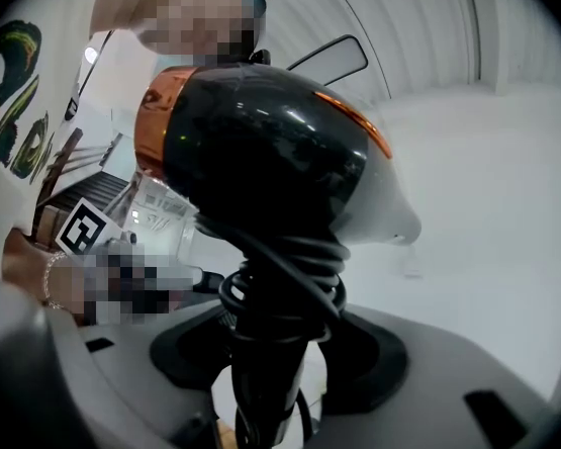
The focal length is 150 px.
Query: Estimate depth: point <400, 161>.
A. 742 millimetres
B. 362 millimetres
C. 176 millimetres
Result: A
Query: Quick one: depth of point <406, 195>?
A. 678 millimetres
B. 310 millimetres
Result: A
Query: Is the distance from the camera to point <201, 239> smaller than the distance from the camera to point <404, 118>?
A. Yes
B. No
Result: B
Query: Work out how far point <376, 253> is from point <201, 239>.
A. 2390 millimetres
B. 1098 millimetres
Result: A
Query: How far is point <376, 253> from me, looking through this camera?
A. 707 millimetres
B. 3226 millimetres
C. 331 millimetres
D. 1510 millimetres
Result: A
